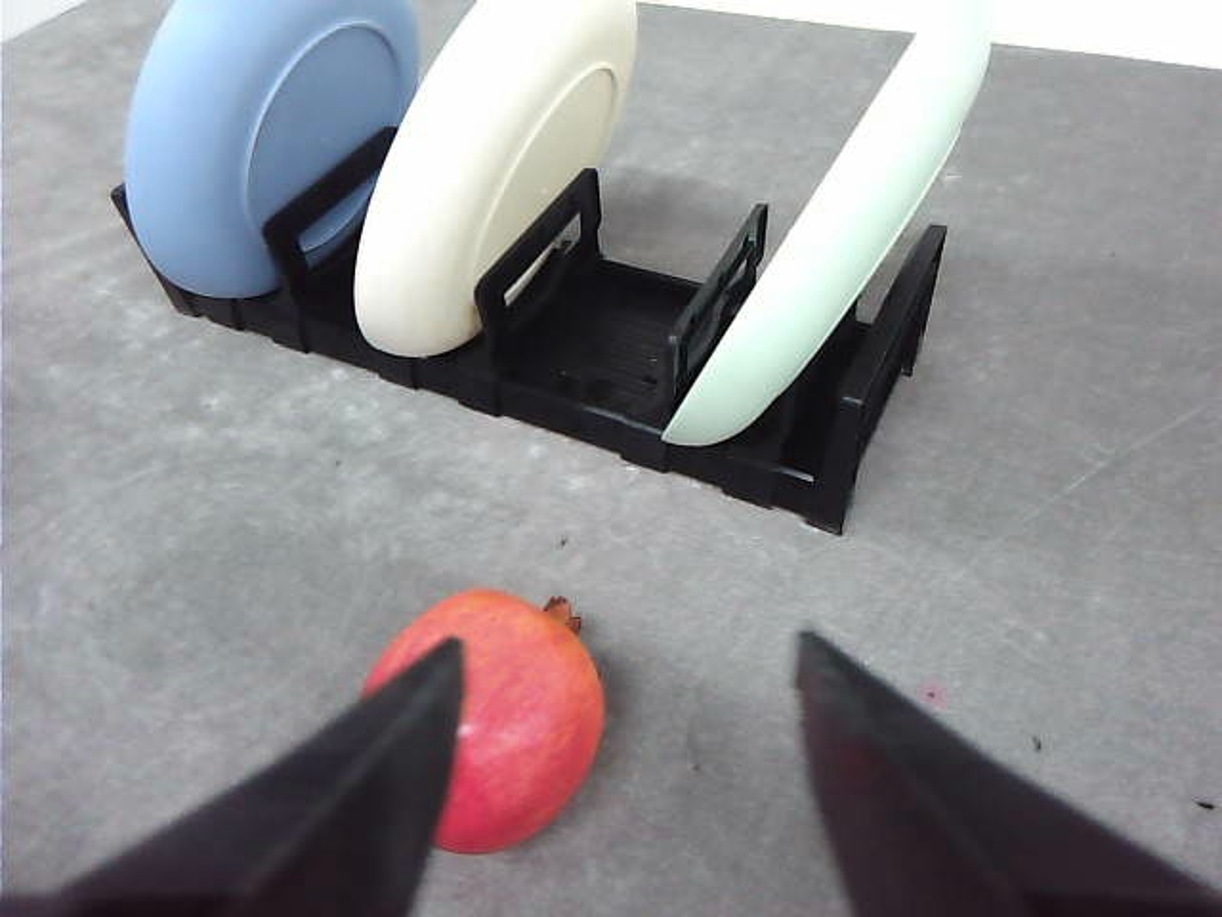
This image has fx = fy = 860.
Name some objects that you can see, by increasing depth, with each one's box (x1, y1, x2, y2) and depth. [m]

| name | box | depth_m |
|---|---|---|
| red pomegranate | [363, 588, 605, 854] | 0.256 |
| cream plate | [353, 0, 636, 357] | 0.310 |
| blue plate | [126, 0, 418, 298] | 0.368 |
| black dish rack | [158, 128, 945, 533] | 0.446 |

